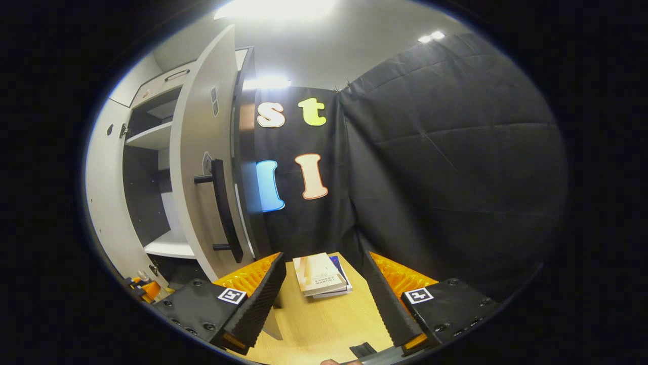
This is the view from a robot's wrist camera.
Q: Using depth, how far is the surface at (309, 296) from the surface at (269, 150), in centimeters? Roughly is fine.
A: 91 cm
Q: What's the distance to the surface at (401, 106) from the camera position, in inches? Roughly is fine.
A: 25 in
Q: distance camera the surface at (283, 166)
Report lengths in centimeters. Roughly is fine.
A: 95 cm
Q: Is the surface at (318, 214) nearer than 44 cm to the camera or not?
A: No
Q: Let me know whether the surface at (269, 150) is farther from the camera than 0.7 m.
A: Yes
